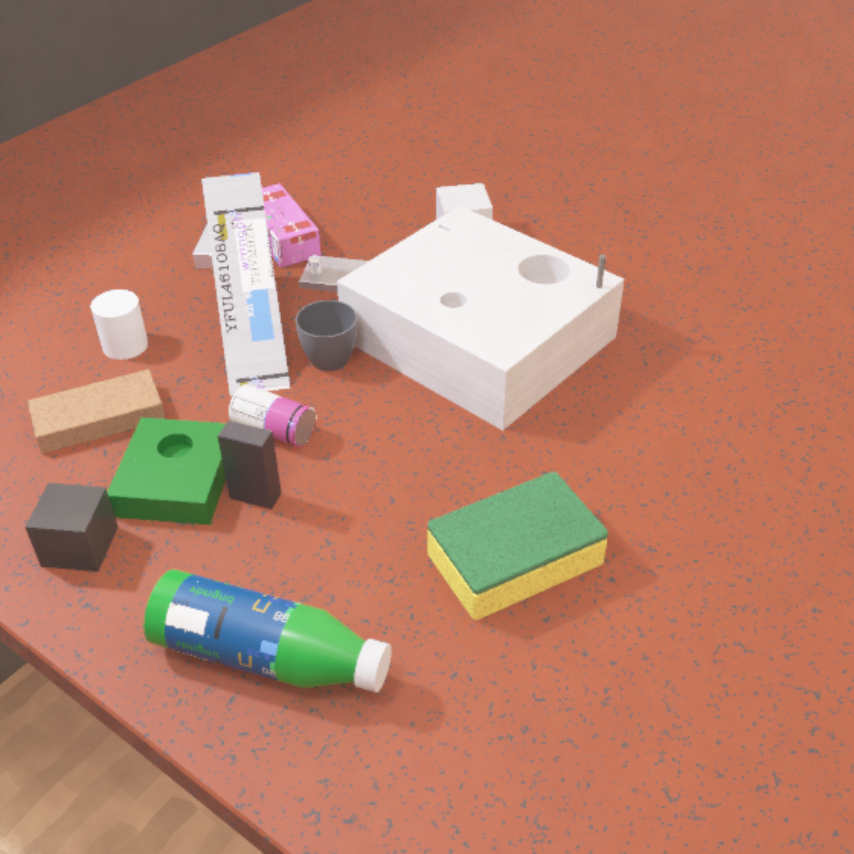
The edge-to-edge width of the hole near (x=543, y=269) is 4.5 centimetres.
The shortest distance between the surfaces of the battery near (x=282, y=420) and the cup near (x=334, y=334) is 5.8 centimetres.
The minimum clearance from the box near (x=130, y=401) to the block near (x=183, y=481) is 1.5 centimetres.
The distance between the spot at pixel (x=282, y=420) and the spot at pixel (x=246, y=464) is 6.7 centimetres.
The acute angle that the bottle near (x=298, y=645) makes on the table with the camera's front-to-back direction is 71°.
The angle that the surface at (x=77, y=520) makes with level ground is 0°.
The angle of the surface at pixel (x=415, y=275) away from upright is 90°.
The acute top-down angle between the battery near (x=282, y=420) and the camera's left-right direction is 27°.
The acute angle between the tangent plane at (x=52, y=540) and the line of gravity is 0°.
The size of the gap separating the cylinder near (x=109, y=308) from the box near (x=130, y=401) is 4.5 centimetres.
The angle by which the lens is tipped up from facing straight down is 47°.
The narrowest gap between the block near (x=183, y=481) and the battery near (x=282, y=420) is 1.1 centimetres.
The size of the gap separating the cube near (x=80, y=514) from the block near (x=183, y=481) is 0.9 centimetres.
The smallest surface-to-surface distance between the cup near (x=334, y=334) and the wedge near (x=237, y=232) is 1.4 centimetres.
